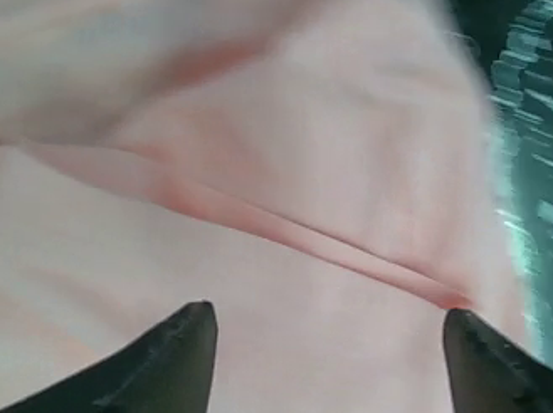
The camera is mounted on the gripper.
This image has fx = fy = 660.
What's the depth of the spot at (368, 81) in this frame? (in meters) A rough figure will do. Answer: 0.23 m.
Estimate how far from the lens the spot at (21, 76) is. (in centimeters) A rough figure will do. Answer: 22 cm.
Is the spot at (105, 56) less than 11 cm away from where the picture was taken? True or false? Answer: False.
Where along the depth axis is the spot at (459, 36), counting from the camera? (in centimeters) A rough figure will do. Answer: 24 cm.
